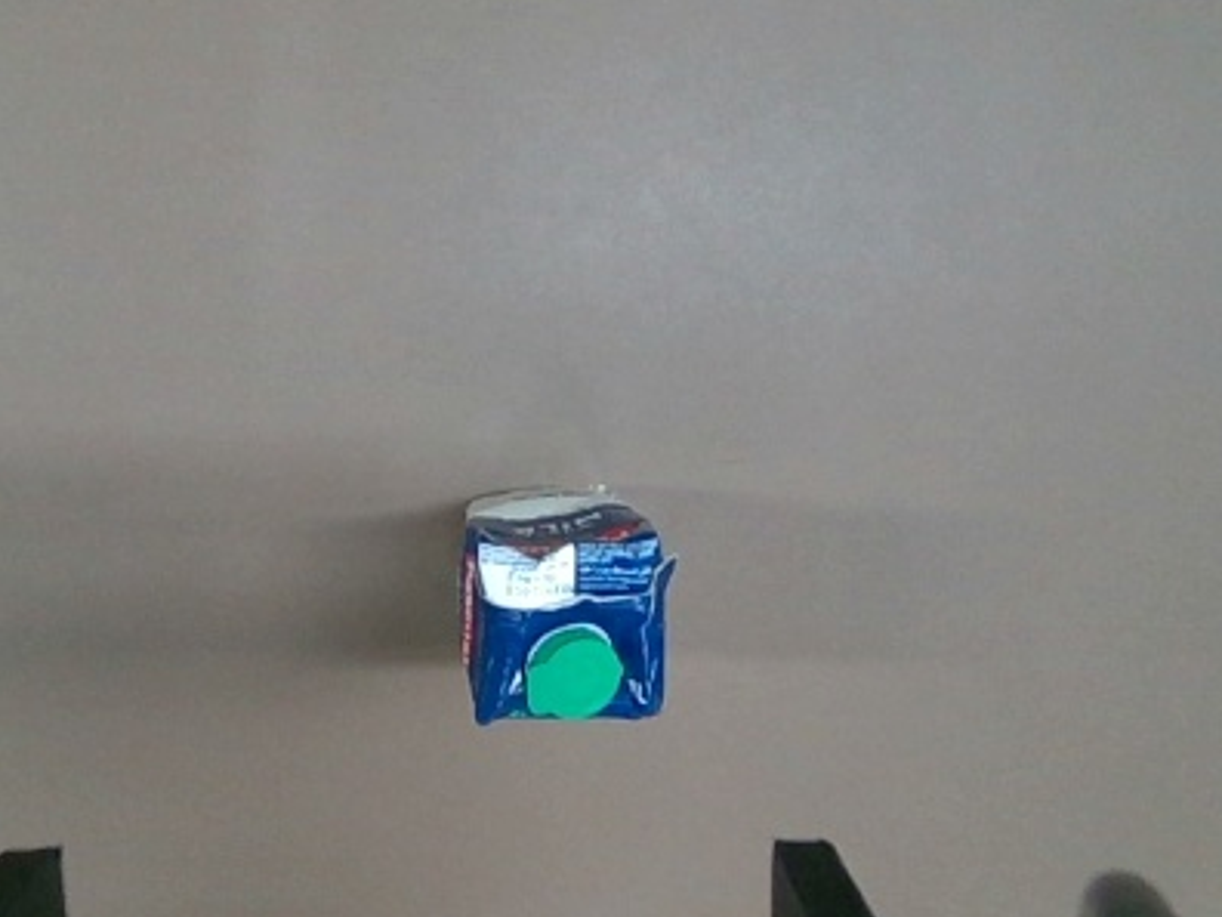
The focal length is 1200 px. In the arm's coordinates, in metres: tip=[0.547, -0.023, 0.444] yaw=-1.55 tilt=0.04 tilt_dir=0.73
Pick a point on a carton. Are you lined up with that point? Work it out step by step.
Carton: at (569, 612)
Spot straight below the gripper: (479, 526)
Offset right in the picture ≈ 0.031 m
Offset up in the picture ≈ -0.027 m
Picture right, in the arm's axes = (cos(yaw), sin(yaw)) = (cos(-1.55), sin(-1.55)) = (0.021, -1.000)
Picture up, in the arm's axes = (-sin(yaw), cos(yaw)) = (1.000, 0.021)
Move = offset right · picture right + offset up · picture up = 0.031 · (0.021, -1.000) + (-0.027) · (1.000, 0.021) = (-0.026, -0.032) m
Goal = tip + move = (0.547, -0.023) + (-0.026, -0.032) = (0.521, -0.055) m
Length of the move = √((-0.026)² + (-0.032)²) = 0.041 m
Lined up (within 0.02 m)? 0.041 ≥ 0.02, so no
